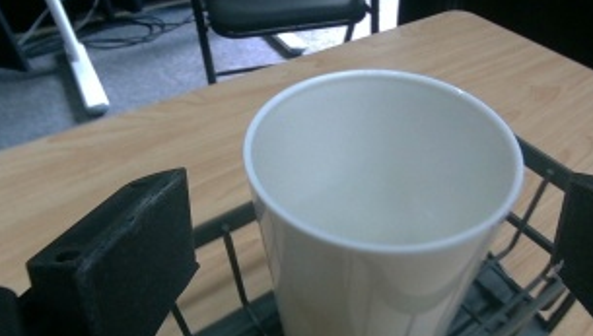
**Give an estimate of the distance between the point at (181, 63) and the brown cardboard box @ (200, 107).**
I can't tell, because I don't see any brown cardboard box.

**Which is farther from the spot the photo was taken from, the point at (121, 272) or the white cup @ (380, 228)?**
The white cup @ (380, 228)

